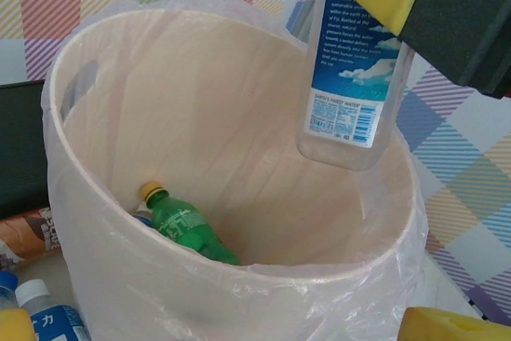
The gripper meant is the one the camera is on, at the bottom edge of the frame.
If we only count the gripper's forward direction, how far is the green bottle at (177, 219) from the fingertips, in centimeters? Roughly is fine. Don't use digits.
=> Twenty-nine centimetres.
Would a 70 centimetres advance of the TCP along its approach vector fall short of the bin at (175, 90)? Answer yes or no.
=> No.
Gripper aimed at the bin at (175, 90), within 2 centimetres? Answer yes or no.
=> No.
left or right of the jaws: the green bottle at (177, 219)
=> Left.
